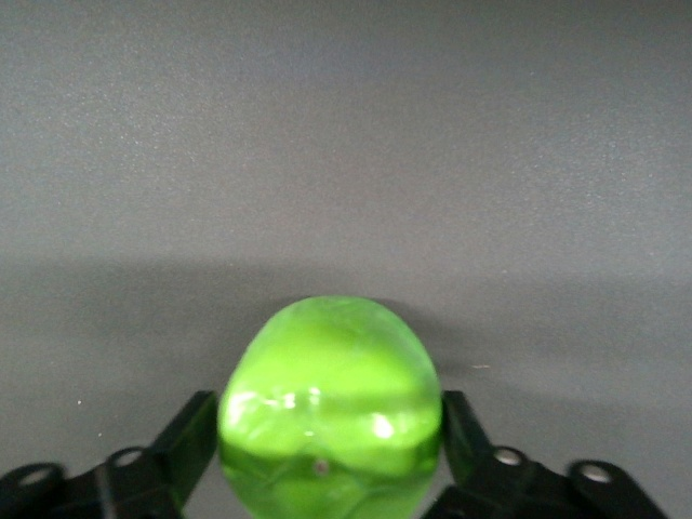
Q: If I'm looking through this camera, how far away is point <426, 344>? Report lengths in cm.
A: 17.2
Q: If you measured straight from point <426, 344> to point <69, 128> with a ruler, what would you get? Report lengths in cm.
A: 17.0
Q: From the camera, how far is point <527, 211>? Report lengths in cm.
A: 16.6
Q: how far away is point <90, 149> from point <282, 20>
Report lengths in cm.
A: 9.4
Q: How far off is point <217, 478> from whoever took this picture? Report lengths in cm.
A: 18.2
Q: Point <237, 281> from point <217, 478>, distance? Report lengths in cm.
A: 8.8
